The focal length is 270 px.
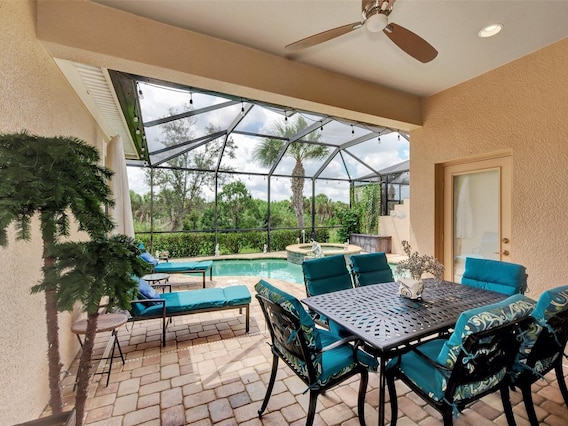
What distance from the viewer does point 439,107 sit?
12.1 ft

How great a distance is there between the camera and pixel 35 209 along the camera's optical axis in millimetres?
1354

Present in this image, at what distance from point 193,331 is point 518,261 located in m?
3.99

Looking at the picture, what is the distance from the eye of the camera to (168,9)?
2249 millimetres

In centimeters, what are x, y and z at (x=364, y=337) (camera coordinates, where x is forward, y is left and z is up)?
(166, -50, -77)

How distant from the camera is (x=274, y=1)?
2.14 metres

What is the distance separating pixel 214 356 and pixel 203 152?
7503 millimetres

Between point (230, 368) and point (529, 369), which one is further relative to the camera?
point (230, 368)

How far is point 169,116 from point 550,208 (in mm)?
6273

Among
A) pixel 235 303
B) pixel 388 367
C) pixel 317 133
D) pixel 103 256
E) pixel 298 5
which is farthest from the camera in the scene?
pixel 317 133

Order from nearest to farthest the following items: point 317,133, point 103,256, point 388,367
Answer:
point 103,256 → point 388,367 → point 317,133

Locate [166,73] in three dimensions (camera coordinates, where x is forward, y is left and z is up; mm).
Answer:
(2501, 1058, 1264)

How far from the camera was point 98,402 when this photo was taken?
7.37 ft

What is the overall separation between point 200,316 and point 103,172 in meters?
3.03

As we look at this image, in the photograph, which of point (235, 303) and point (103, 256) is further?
point (235, 303)

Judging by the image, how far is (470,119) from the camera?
335 centimetres

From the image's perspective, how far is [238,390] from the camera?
7.69 ft

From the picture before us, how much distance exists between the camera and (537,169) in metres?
2.72

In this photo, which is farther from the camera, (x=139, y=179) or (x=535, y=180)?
(x=139, y=179)

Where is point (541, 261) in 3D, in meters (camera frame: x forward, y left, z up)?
(2.72, -2.71, -0.51)

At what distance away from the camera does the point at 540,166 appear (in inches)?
106

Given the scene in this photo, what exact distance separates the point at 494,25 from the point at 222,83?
2553mm

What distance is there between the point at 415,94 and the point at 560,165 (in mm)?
1959
